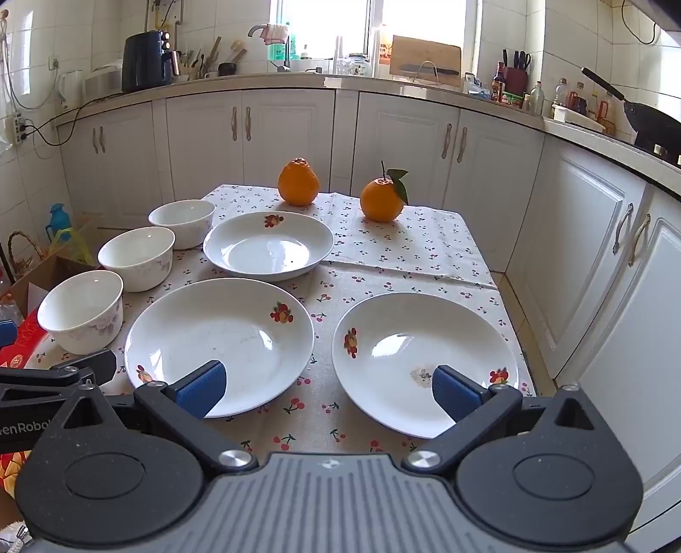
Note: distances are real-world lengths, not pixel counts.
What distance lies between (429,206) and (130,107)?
4.731 ft

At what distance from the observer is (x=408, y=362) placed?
0.305m

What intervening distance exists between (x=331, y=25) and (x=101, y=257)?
1701 millimetres

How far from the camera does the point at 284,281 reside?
1.348 feet

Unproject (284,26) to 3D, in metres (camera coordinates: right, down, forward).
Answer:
(-0.258, -1.217, 1.185)

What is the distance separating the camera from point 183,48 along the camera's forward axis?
1.335m

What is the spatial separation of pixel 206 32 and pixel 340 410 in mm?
1964

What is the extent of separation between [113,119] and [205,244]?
1.389 metres

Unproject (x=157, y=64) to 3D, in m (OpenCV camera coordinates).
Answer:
(-0.827, -0.993, 1.055)

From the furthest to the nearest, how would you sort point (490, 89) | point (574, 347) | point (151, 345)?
point (490, 89) > point (574, 347) > point (151, 345)

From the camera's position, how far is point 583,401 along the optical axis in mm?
65

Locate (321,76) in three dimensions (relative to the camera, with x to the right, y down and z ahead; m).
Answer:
(-0.064, -0.728, 0.999)

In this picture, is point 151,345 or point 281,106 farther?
point 281,106

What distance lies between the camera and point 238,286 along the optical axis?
0.346 metres

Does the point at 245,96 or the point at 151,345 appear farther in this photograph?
the point at 245,96

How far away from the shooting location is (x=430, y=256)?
505 millimetres

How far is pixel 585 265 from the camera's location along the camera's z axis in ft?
2.494

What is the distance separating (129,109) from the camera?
3.668ft

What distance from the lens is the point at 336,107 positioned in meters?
1.094

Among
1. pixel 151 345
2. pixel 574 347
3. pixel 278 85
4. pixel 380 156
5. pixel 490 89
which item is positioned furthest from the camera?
pixel 490 89

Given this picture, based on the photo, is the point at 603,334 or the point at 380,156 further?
the point at 380,156

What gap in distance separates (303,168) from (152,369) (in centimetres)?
46.0

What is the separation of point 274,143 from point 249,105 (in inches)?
7.62
